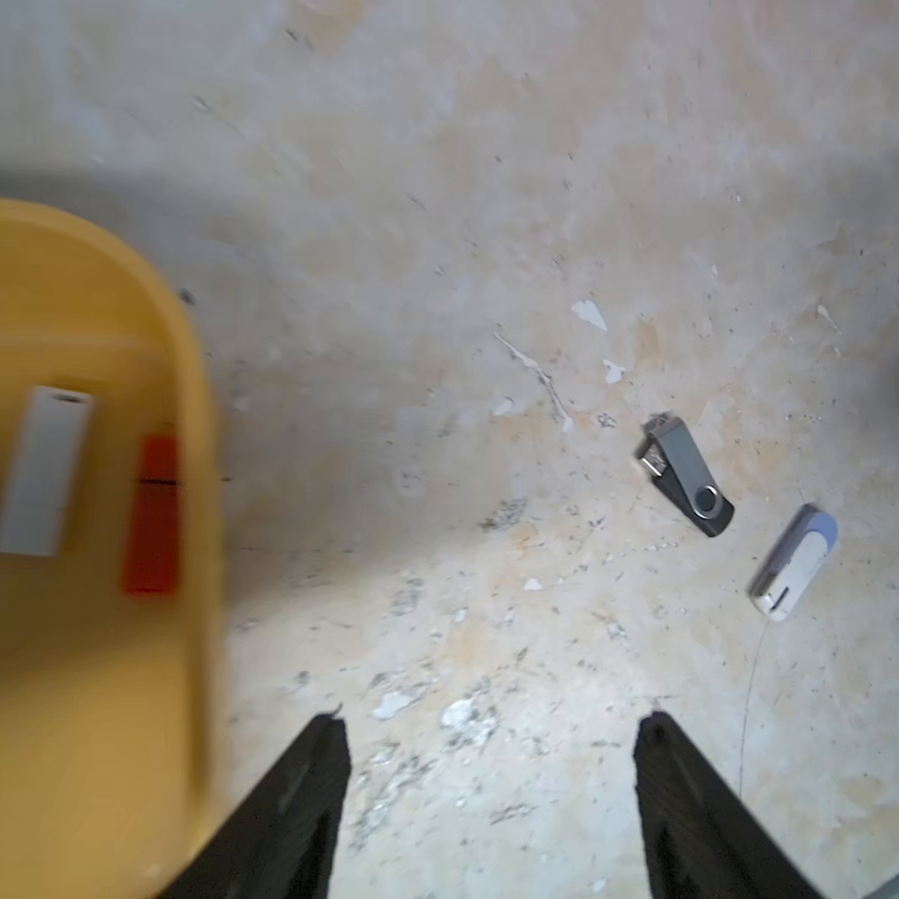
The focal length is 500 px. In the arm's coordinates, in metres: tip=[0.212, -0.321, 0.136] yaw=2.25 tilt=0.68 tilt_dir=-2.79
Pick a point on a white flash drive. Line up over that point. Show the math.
White flash drive: at (55, 419)
Spot straight below the gripper: (429, 630)
Error right in the picture ≈ -0.140 m
Error up in the picture ≈ 0.077 m
Picture right, in the arm's axes = (cos(yaw), sin(yaw)) = (cos(2.25), sin(2.25)) = (-0.628, 0.778)
Picture up, in the arm's axes = (-sin(yaw), cos(yaw)) = (-0.778, -0.628)
Move = error right × picture right + error up × picture up = -0.140 × (-0.628, 0.778) + 0.077 × (-0.778, -0.628) = (0.028, -0.157) m
Target = tip + move = (0.212, -0.321) + (0.028, -0.157) = (0.240, -0.478) m
Distance to move = √(0.028² + (-0.157)²) = 0.159 m
Lined up before the move (within 0.02 m)? 0.159 ≥ 0.02, so no
